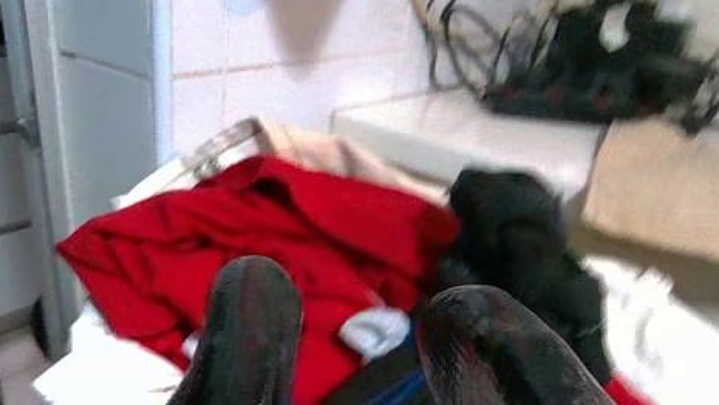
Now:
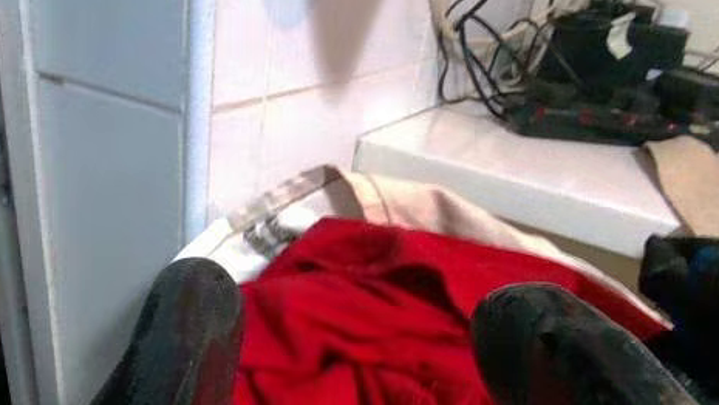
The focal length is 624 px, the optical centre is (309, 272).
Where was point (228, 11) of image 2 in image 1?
[182, 1]
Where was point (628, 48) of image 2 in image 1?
[625, 39]
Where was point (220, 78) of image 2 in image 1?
[178, 52]
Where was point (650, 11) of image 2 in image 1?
[654, 5]
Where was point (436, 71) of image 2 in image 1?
[425, 59]
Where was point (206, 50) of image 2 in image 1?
[164, 30]
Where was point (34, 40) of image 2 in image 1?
[55, 26]
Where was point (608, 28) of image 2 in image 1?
[602, 20]
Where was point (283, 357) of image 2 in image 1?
[164, 235]
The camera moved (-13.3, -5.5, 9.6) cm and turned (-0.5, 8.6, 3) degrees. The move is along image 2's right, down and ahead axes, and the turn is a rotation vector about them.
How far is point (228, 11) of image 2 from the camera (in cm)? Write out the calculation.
In image 1: (182, 1)
Lens distortion: small
With the camera's turn undone = (182, 1) rotated by (0.5, -8.6, -3) degrees = (65, -8)
Parallax in x = 65 - 228 = -163 px
Pixels from centre = 65 - 309 = -244 px
Depth = (focal length × move right - pixels from centre × move ahead) / parallax = (624 × (-13.3) - (-244) × 9.6) / (-163) = (-8299.2 - (-2342.4)) / (-163) = -5956.8 / (-163) = 36.5 cm
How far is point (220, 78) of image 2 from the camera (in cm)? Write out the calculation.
In image 1: (178, 52)
Lens distortion: small
With the camera's turn undone = (178, 52) rotated by (0.5, -8.6, -3) degrees = (63, 46)
Parallax in x = 63 - 220 = -157 px
Pixels from centre = 63 - 309 = -246 px
Depth = (focal length × move right - pixels from centre × move ahead) / parallax = (624 × (-13.3) - (-246) × 9.6) / (-157) = (-8299.2 - (-2361.6)) / (-157) = -5937.6 / (-157) = 37.8 cm
